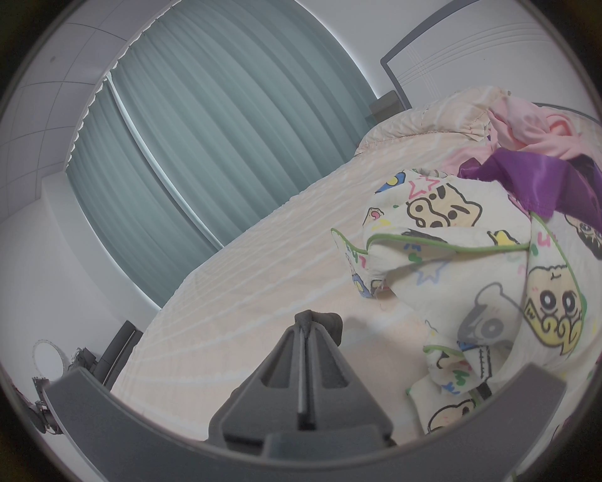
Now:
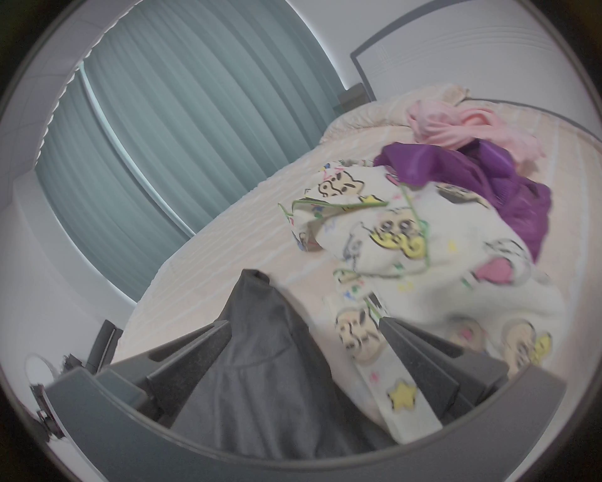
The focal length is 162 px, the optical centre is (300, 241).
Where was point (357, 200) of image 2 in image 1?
[489, 241]
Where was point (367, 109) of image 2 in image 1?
[410, 115]
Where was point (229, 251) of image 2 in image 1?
[258, 276]
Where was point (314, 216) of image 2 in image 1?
[409, 258]
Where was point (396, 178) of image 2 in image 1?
[518, 202]
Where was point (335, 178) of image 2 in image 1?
[435, 195]
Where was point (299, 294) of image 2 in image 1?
[362, 368]
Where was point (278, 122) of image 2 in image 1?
[310, 134]
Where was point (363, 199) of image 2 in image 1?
[495, 238]
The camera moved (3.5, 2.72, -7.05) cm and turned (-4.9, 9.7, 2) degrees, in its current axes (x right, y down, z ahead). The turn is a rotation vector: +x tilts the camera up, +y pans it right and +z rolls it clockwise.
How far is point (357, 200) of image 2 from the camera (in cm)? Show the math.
Match in image 1: (489, 241)
Lens distortion: too large to triangulate
Depth ~ 14.0 cm
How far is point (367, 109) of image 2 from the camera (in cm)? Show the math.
Match in image 1: (410, 115)
Lens distortion: too large to triangulate
Depth ~ 52.8 cm
